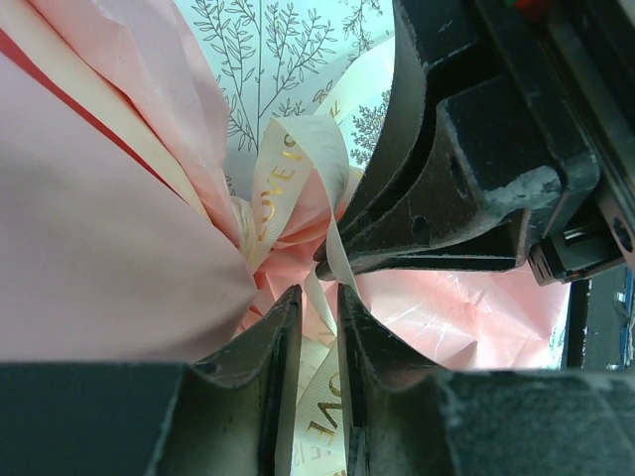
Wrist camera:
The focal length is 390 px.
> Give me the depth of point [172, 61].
Roughly 11.3 cm.
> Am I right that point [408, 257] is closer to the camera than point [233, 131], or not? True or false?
True.
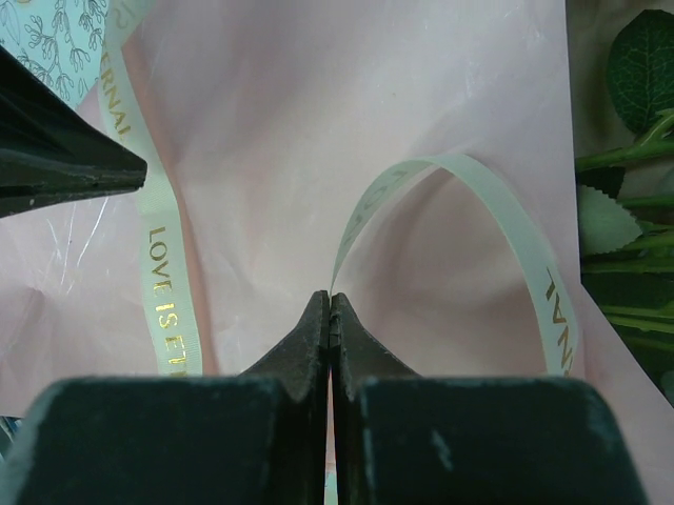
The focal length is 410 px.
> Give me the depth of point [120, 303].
Roughly 21.7 cm.
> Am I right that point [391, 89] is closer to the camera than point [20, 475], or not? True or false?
False.
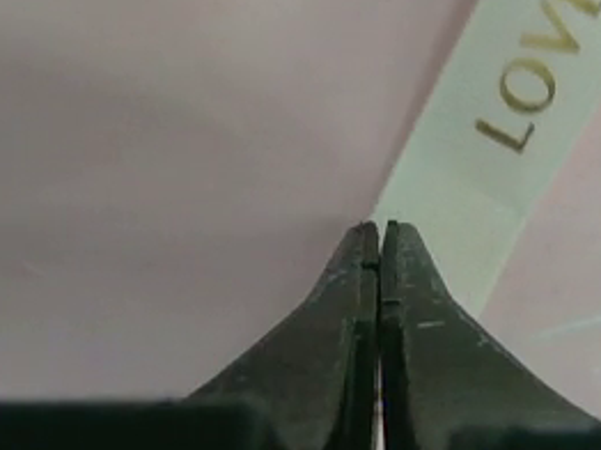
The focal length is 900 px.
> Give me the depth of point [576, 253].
Roughly 15.6 cm.
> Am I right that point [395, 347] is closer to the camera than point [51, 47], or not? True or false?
True.
